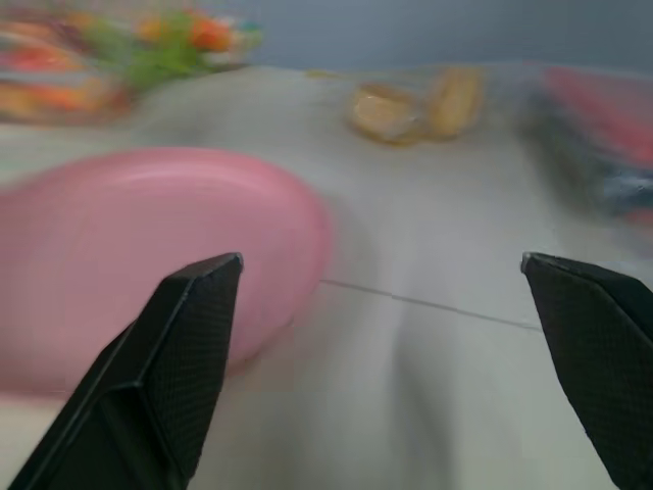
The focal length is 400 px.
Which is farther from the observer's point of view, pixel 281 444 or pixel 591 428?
pixel 281 444

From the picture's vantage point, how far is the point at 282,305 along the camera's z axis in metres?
0.196

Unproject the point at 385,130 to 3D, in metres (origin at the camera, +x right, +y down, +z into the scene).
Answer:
(0.061, -0.109, 0.385)

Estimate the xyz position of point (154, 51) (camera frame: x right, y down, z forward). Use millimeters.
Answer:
(-187, -215, 447)

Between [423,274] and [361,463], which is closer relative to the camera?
[361,463]

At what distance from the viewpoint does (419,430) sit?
0.157m

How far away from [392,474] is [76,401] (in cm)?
12.2

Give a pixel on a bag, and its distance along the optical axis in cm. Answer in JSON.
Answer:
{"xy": [413, 106], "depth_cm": 37.7}

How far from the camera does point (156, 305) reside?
0.069m

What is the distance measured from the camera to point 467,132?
1.328 ft

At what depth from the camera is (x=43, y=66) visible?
0.361 m

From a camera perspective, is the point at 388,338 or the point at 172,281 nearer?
the point at 172,281

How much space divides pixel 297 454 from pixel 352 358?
5.0cm

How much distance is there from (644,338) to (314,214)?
0.675ft

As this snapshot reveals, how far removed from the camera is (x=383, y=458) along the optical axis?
14.7cm

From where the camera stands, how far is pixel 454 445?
151mm

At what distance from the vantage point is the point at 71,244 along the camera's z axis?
0.227 metres
